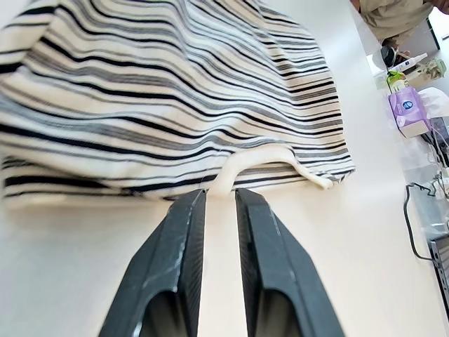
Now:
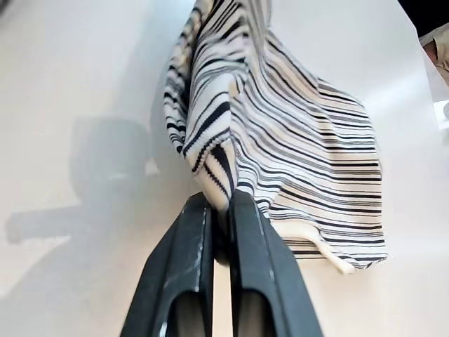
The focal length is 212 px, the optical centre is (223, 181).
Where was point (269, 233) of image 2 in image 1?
on the gripper
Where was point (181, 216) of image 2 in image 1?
on the gripper
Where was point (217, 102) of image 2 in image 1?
moved
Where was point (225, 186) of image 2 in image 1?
moved
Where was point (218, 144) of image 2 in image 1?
moved
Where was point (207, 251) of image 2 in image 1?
on the gripper
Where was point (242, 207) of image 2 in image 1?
on the gripper
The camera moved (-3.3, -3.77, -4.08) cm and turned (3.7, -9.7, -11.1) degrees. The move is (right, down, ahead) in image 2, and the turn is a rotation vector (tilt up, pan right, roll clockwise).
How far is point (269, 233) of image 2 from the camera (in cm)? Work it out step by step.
Same point in image 1: it moves with the camera, so can't triangulate
Depth by eye ≈ 6.5 cm
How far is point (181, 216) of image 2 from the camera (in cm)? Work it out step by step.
Same point in image 1: it moves with the camera, so can't triangulate
Depth by eye ≈ 6.9 cm
